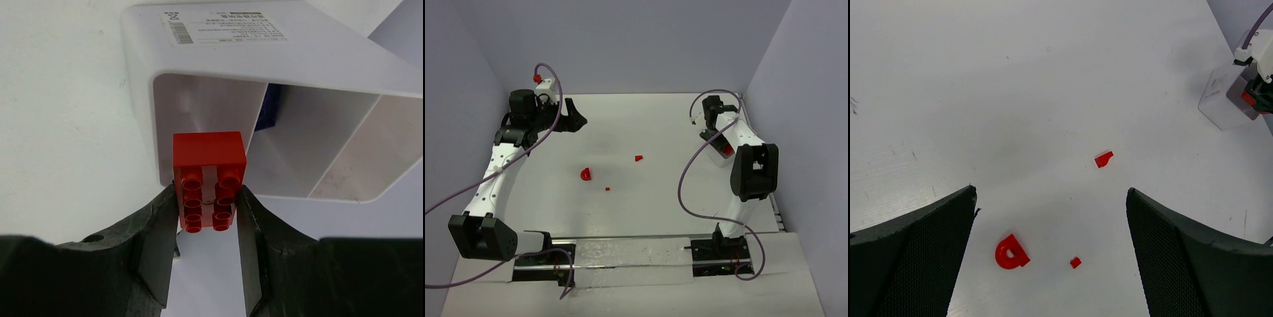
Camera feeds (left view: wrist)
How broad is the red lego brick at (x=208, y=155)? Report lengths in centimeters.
About 3.1 centimeters
